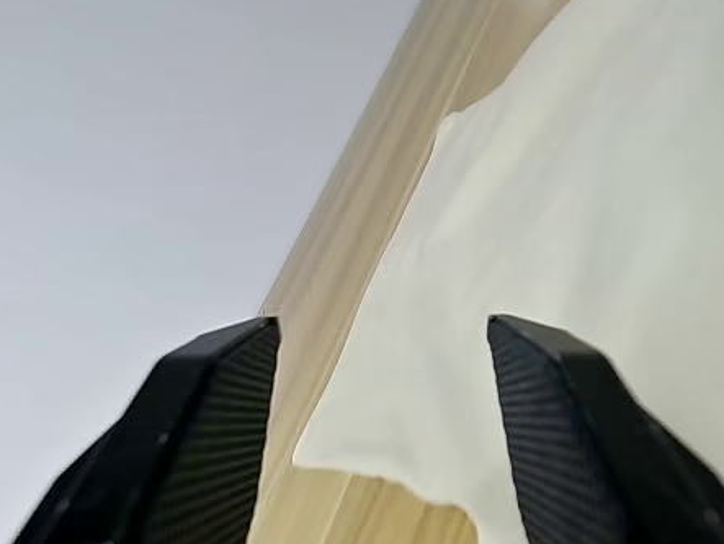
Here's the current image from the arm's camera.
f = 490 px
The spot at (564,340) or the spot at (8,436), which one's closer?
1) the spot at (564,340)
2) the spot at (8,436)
1
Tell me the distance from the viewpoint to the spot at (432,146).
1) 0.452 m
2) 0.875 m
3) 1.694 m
1
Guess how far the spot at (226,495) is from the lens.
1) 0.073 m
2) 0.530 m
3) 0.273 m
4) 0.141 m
1
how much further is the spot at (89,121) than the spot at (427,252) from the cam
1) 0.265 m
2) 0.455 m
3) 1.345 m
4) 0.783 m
1
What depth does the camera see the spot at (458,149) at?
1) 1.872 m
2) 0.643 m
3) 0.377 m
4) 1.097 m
3
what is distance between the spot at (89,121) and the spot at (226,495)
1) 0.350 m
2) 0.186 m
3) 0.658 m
3
